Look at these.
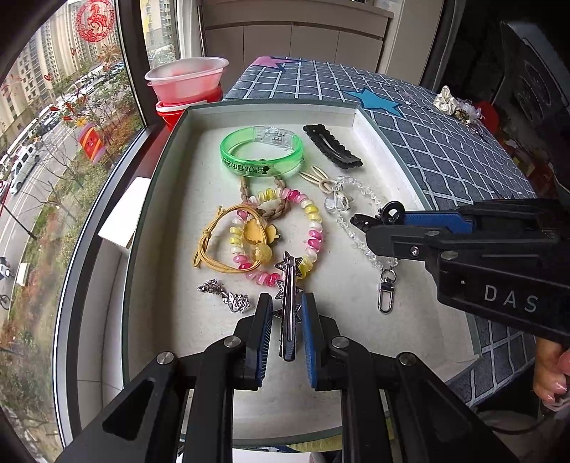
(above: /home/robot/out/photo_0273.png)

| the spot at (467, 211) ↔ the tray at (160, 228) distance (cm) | 21.1 |
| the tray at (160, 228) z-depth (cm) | 14.4 |
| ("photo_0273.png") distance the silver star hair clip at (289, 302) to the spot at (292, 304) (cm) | 0.2 |
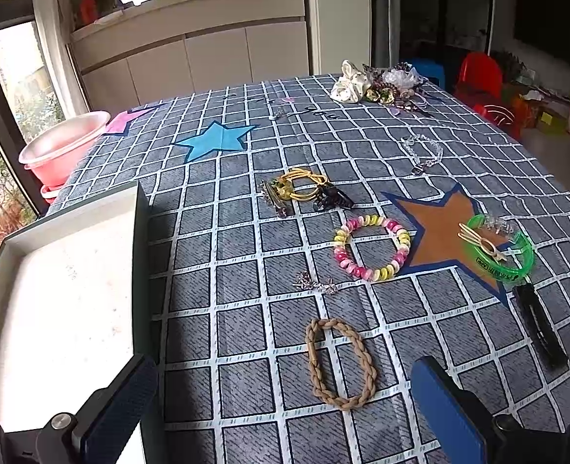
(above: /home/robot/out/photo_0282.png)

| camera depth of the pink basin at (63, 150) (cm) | 78.0 |
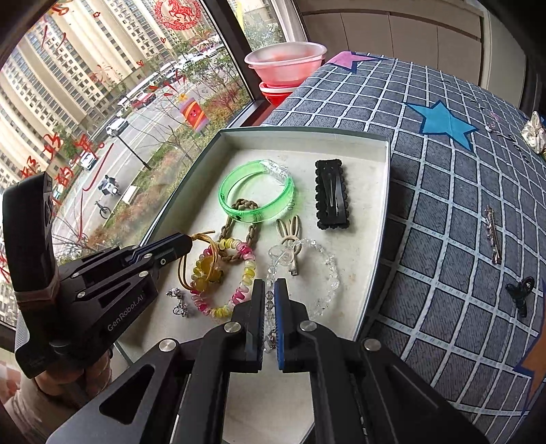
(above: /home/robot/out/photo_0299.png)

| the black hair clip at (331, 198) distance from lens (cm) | 18.0 |
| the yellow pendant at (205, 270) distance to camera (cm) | 18.2 |
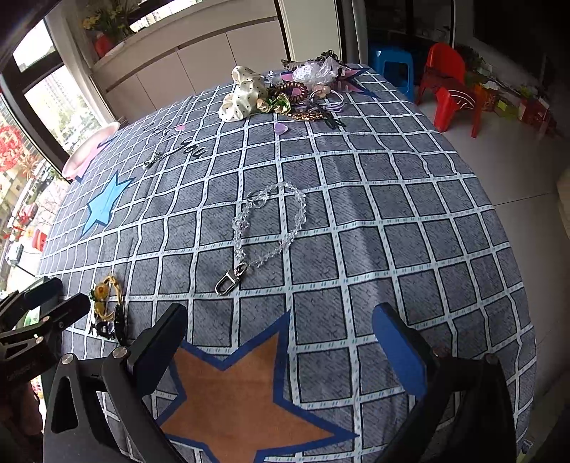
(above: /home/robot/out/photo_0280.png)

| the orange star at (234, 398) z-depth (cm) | 12.1 |
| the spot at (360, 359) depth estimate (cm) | 12.0 |
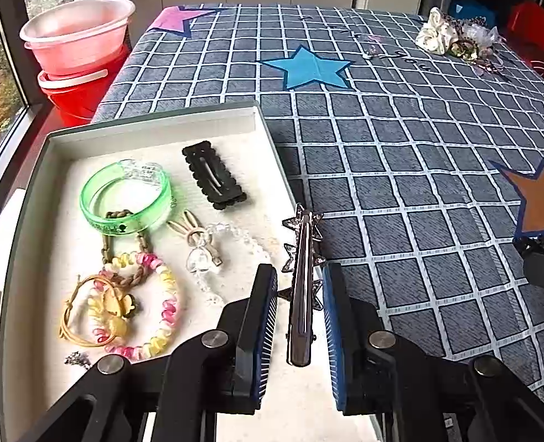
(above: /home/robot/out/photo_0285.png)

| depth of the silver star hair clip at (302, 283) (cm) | 12.4 |
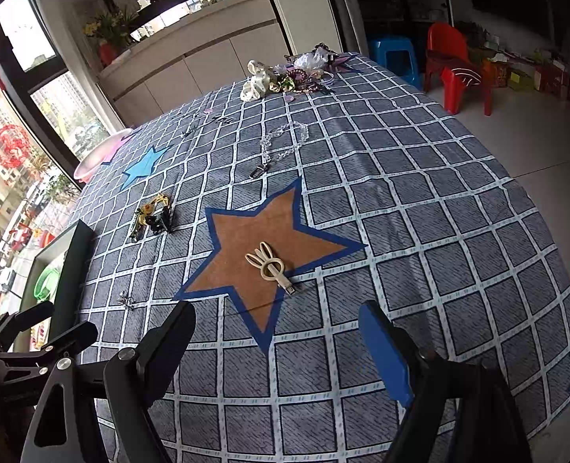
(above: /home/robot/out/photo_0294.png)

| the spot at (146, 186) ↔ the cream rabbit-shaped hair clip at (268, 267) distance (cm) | 26.5 |
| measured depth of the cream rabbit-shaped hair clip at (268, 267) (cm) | 18.5 |
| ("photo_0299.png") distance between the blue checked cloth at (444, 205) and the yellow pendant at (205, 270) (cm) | 23.6 |
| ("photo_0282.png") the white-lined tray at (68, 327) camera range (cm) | 20.1 |
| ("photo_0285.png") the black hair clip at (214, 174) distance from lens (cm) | 27.6 |
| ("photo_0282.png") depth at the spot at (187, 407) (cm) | 16.0 |
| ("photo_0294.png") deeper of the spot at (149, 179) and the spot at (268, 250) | spot at (149, 179) |
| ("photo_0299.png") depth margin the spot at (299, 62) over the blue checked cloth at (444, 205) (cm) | 50.5 |
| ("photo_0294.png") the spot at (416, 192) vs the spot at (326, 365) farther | spot at (416, 192) |
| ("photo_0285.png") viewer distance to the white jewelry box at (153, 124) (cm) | 29.3 |
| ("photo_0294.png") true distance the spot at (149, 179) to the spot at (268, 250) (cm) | 26.6 |
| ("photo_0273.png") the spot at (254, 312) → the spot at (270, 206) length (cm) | 7.7 |
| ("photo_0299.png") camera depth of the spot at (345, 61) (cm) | 34.0 |
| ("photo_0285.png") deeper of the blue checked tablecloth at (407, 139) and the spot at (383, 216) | blue checked tablecloth at (407, 139) |
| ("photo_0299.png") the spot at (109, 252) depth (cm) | 15.5 |
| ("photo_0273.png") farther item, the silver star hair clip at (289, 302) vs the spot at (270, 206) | spot at (270, 206) |
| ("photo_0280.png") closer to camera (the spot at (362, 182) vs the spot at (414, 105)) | spot at (362, 182) |
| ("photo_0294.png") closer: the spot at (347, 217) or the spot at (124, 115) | spot at (347, 217) |
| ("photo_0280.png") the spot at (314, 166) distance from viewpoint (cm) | 20.3 |
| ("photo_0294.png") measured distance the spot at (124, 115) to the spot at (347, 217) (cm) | 165.8 |
